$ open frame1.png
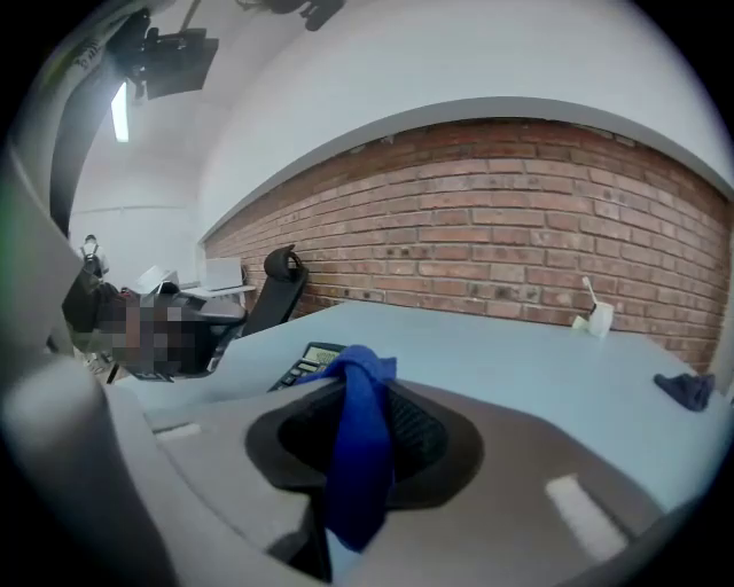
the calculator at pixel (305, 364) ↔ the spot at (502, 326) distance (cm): 51.6
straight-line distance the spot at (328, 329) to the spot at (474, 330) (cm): 39.2
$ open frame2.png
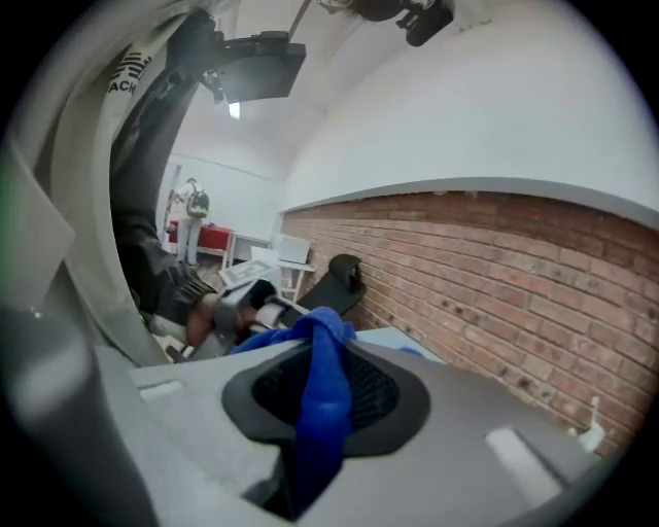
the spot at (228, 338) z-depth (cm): 11.8
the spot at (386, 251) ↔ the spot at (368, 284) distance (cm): 22.2
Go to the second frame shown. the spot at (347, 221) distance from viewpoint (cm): 118.3
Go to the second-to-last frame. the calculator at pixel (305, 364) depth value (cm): 24.2
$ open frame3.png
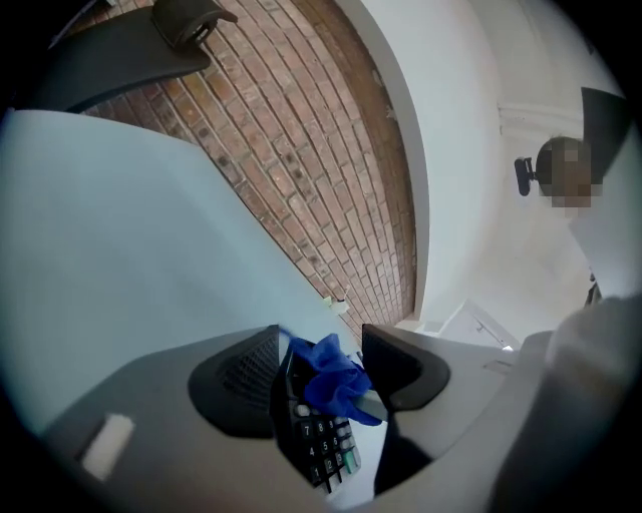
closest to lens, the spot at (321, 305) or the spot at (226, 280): spot at (226, 280)
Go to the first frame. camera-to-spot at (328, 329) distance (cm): 45.4
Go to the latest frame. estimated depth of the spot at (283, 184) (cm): 46.5
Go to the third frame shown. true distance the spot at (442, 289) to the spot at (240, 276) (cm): 166.2
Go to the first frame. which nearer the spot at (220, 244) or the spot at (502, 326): spot at (502, 326)
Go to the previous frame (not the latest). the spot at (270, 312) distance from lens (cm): 14.2
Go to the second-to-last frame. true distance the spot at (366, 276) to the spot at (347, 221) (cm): 48.5
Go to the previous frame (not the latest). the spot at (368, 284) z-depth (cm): 89.9
